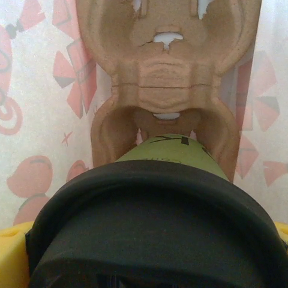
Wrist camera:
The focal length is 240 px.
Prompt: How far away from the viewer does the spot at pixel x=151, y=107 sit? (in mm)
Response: 161 millimeters

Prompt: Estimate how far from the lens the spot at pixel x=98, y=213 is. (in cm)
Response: 6 centimeters

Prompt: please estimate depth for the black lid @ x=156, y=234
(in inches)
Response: 2 inches

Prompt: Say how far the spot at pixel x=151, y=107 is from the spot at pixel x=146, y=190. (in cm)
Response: 10 centimeters

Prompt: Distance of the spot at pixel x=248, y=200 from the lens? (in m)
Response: 0.07 meters

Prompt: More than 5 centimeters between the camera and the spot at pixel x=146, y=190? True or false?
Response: true

